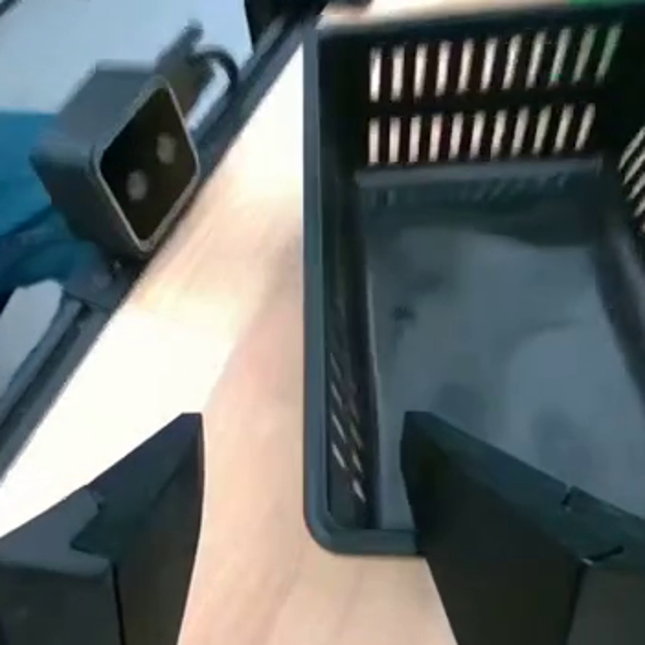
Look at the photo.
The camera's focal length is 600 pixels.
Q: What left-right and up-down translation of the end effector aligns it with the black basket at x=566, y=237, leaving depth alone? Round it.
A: Right by 4 inches, then up by 1 inch.
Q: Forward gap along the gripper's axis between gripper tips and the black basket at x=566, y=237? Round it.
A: 4 inches.
